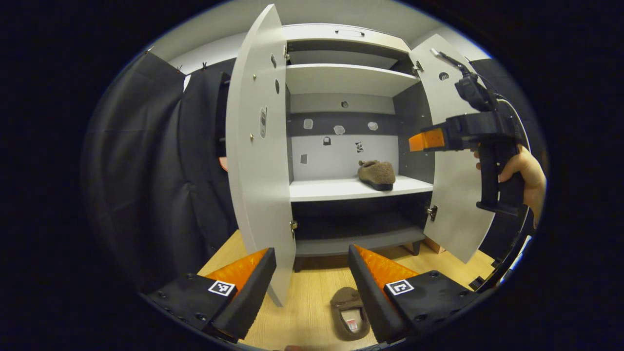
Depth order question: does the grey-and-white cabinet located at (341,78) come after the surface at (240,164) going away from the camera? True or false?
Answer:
true
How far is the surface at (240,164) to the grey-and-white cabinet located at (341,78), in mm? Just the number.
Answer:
574
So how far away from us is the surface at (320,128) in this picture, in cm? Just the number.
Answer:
66.7
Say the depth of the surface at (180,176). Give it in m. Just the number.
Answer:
0.690
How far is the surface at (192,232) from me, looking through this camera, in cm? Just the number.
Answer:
72.2
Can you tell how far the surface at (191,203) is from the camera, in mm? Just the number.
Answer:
755
